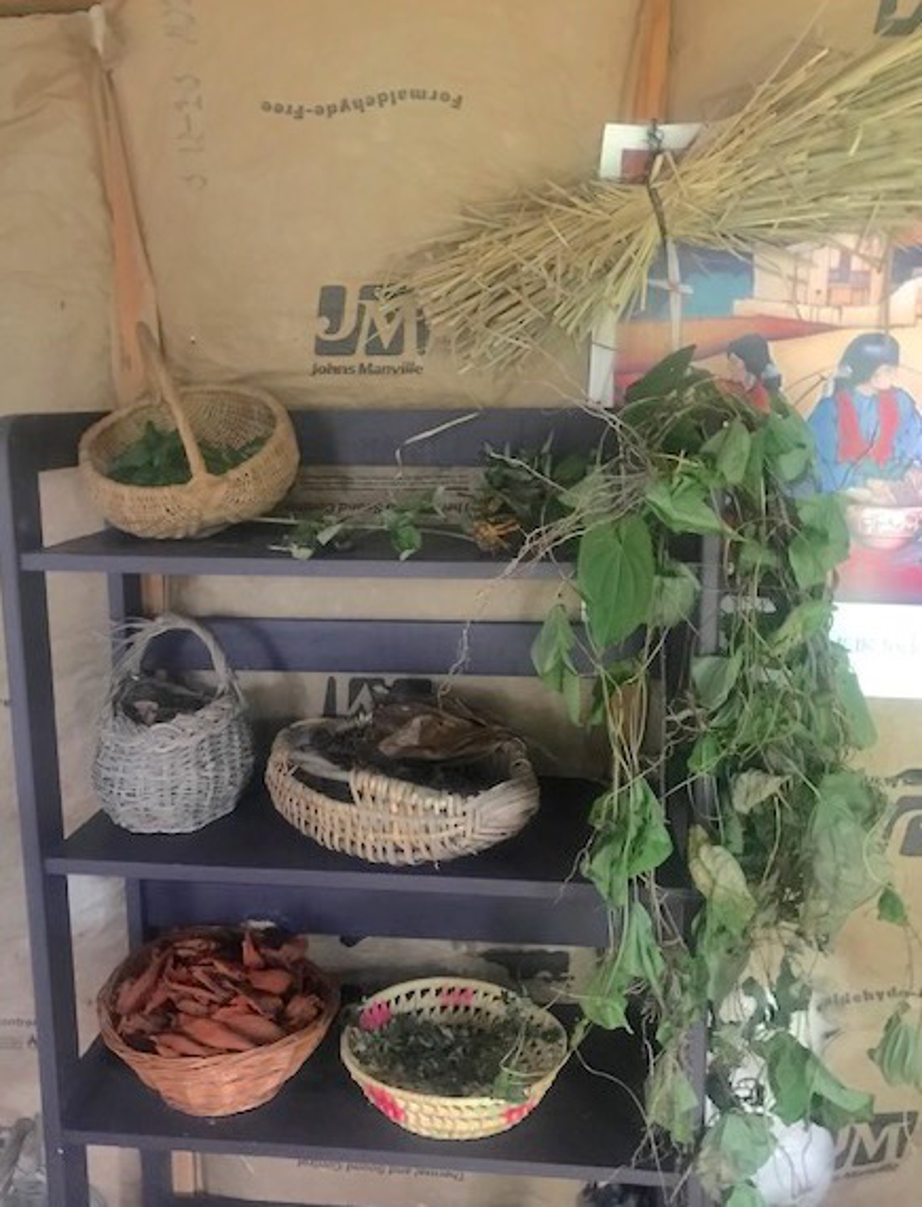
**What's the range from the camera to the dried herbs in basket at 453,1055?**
~207.5cm.

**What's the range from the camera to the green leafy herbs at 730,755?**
~185.9cm.

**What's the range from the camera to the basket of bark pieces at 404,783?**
~193.8cm.

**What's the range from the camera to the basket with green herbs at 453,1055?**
~207.5cm.

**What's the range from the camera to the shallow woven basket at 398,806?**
~192.9cm.

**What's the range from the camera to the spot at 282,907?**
~224.2cm.

